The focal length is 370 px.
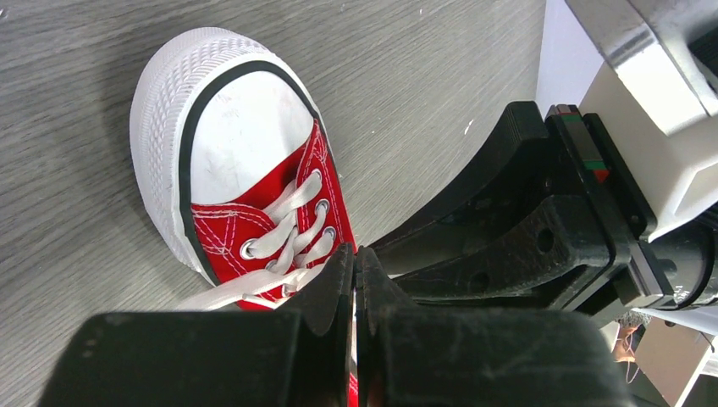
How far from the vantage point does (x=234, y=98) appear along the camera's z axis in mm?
125

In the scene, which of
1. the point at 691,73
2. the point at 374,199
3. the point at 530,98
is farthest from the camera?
the point at 530,98

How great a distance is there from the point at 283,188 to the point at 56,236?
0.277 ft

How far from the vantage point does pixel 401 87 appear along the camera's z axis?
11.28 inches

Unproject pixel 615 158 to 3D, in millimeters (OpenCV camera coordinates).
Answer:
(86, -15, 121)

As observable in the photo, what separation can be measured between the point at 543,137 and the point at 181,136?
0.124 meters

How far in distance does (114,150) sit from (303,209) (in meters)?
0.079

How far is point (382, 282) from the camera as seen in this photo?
9.9 centimetres

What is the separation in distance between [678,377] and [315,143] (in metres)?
1.175

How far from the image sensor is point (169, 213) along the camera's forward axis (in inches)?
5.15

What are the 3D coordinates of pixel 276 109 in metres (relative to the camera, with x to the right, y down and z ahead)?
(-0.032, -0.037, 0.142)

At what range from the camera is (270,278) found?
0.156 m

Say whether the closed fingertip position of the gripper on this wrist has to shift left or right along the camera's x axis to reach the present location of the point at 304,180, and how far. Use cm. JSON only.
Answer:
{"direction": "left", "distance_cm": 2.1}

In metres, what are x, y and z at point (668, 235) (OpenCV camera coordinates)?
(0.112, 0.011, 0.131)

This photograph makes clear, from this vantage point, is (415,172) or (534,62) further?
(534,62)

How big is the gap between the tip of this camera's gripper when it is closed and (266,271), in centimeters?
3.8

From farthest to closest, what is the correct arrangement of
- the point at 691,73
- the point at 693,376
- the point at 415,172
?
the point at 693,376 > the point at 415,172 > the point at 691,73

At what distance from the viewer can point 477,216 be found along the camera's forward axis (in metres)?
0.164

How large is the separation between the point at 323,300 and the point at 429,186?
0.298m

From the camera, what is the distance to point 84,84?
4.99 inches

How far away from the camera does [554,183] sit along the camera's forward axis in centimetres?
13.2

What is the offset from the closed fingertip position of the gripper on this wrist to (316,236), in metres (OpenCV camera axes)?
(-0.018, -0.003, 0.032)

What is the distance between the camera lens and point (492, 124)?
1.563 feet

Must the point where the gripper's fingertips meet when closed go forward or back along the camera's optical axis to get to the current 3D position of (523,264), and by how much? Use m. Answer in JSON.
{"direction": "back", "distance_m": 0.029}

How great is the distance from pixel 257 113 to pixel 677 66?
119mm

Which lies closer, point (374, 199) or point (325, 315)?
point (325, 315)
